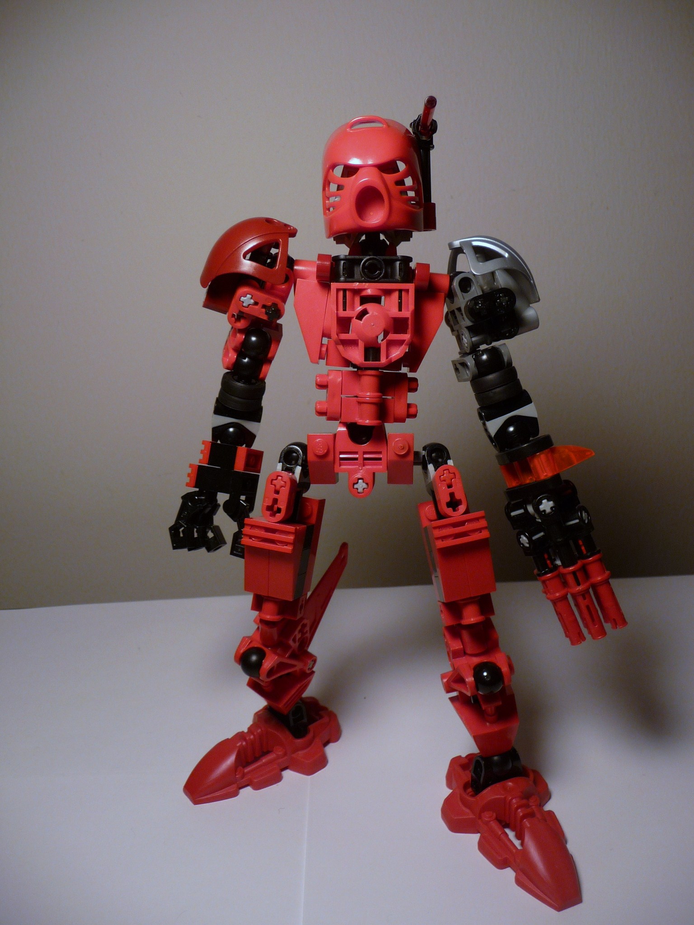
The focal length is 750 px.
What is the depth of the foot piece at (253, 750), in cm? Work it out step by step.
Edges: (188, 778), (340, 734)
Physical span ≈ 5.6 cm
Apparent span = √((340 − 188)² + (778 − 734)²) = 158 px
Depth = focal length × physical span / apparent span = 750 × 5.6 / 158 = 26.6 cm
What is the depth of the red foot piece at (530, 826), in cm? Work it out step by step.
Edges: (446, 772), (578, 880)
Physical span ≈ 5.2 cm
Apparent span = √((578 − 446)² + (880 − 772)²) = 171 px
Depth = focal length × physical span / apparent span = 750 × 5.2 / 171 = 22.8 cm
